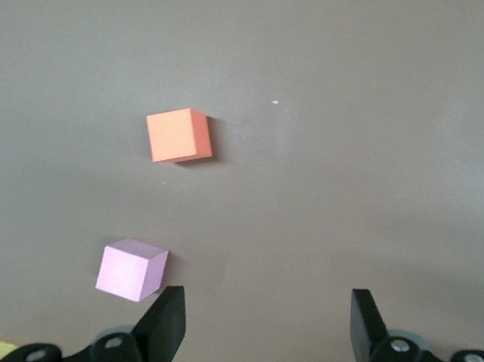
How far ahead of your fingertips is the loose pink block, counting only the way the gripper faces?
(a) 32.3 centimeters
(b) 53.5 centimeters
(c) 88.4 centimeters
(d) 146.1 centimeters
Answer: a
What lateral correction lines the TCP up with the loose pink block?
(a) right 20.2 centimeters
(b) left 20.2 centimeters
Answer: b
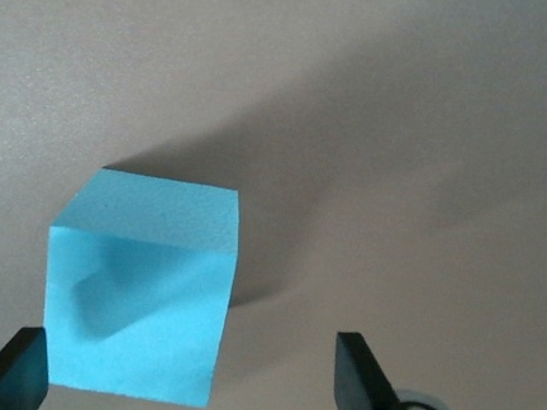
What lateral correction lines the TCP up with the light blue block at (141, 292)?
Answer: Left 1.6 centimeters
